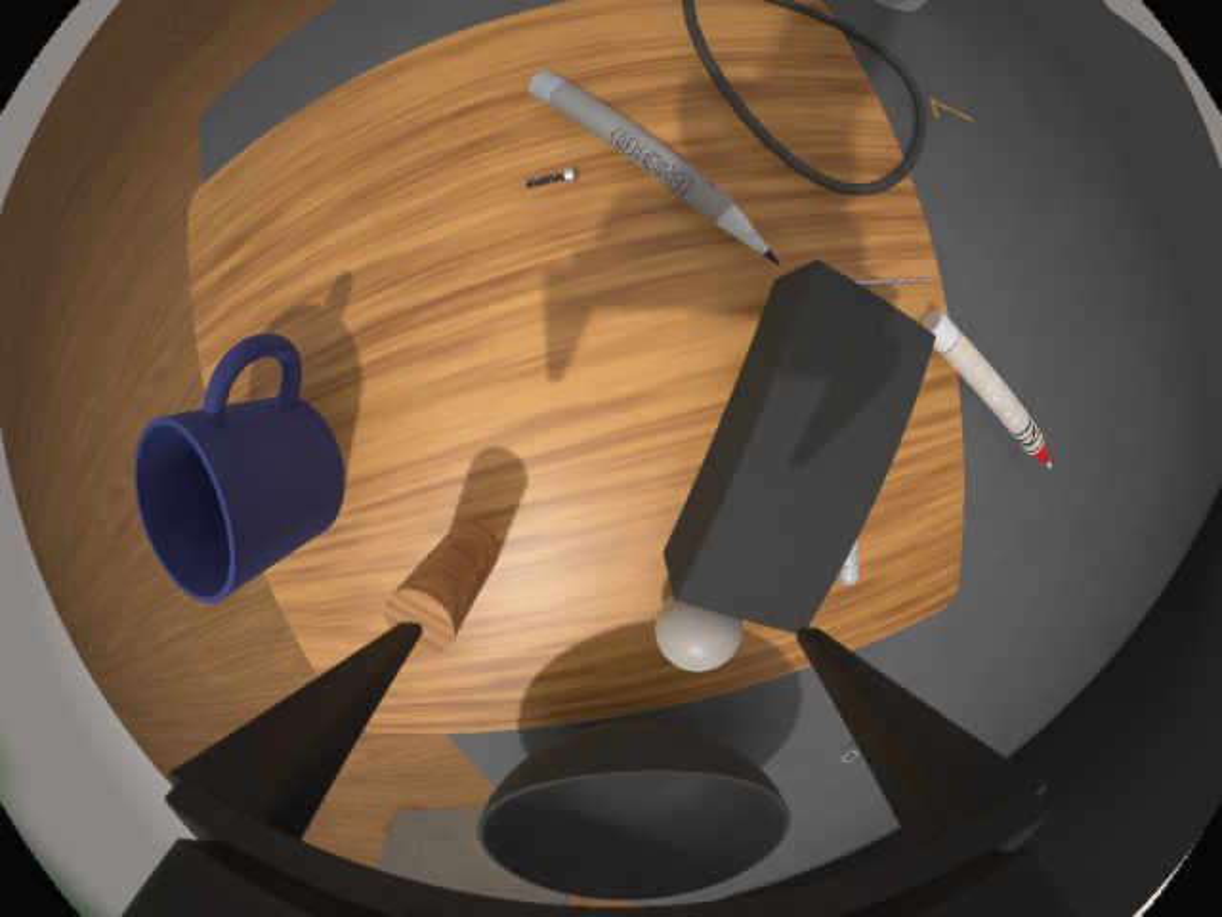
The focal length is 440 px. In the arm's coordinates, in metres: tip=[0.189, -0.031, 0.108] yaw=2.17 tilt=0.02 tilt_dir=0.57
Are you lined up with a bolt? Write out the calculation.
Bolt: at (564, 174)
Spot straight below the gripper: (611, 506)
Offset right in the picture ~ -0.022 m
Offset up in the picture ~ 0.146 m
Picture right, in the arm's axes = (cos(yaw), sin(yaw)) = (cos(2.17), sin(2.17)) = (-0.564, 0.826)
Picture up, in the arm's axes = (-sin(yaw), cos(yaw)) = (-0.826, -0.564)
Move = offset right * picture right + offset up * picture up = -0.022 * (-0.564, 0.826) + 0.146 * (-0.826, -0.564) = (-0.108, -0.101) m
New position = tip + move = (0.189, -0.031) + (-0.108, -0.101) = (0.081, -0.132) m
Length of the move = sqrt((-0.108)**2 + (-0.101)**2) = 0.148 m
Lined up (within 0.02 m)? 0.148 >= 0.02, so no
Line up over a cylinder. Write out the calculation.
Cylinder: at (445, 585)
Spot straight below the gripper: (611, 506)
Offset right in the picture ~ -0.058 m
Offset up in the picture ~ -0.012 m
Picture right, in the arm's axes = (cos(yaw), sin(yaw)) = (cos(2.17), sin(2.17)) = (-0.564, 0.826)
Picture up, in the arm's axes = (-sin(yaw), cos(yaw)) = (-0.826, -0.564)
Move = offset right * picture right + offset up * picture up = -0.058 * (-0.564, 0.826) + (-0.012) * (-0.826, -0.564) = (0.043, -0.041) m
New position = tip + move = (0.189, -0.031) + (0.043, -0.041) = (0.232, -0.072) m
Length of the move = sqrt(0.043**2 + (-0.041)**2) = 0.059 m
Lined up before moving (within 0.02 m)? 0.059 >= 0.02, so no
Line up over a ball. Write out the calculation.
Ball: at (695, 635)
Spot straight below the gripper: (611, 506)
Offset right in the picture ~ 0.035 m
Offset up in the picture ~ -0.043 m
Picture right, in the arm's axes = (cos(yaw), sin(yaw)) = (cos(2.17), sin(2.17)) = (-0.564, 0.826)
Picture up, in the arm's axes = (-sin(yaw), cos(yaw)) = (-0.826, -0.564)
Move = offset right * picture right + offset up * picture up = 0.035 * (-0.564, 0.826) + (-0.043) * (-0.826, -0.564) = (0.016, 0.053) m
New position = tip + move = (0.189, -0.031) + (0.016, 0.053) = (0.205, 0.022) m
Length of the move = sqrt(0.016**2 + 0.053**2) = 0.055 m
Lined up before moving (within 0.02 m)? 0.055 >= 0.02, so no
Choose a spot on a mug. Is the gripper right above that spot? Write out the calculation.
Mug: at (251, 470)
Spot straight below the gripper: (611, 506)
Offset right in the picture ~ -0.136 m
Offset up in the picture ~ 0.029 m
Picture right, in the arm's axes = (cos(yaw), sin(yaw)) = (cos(2.17), sin(2.17)) = (-0.564, 0.826)
Picture up, in the arm's axes = (-sin(yaw), cos(yaw)) = (-0.826, -0.564)
Move = offset right * picture right + offset up * picture up = -0.136 * (-0.564, 0.826) + 0.029 * (-0.826, -0.564) = (0.053, -0.129) m
New position = tip + move = (0.189, -0.031) + (0.053, -0.129) = (0.242, -0.160) m
Length of the move = sqrt(0.053**2 + (-0.129)**2) = 0.139 m
Lined up (within 0.02 m)? 0.139 >= 0.02, so no
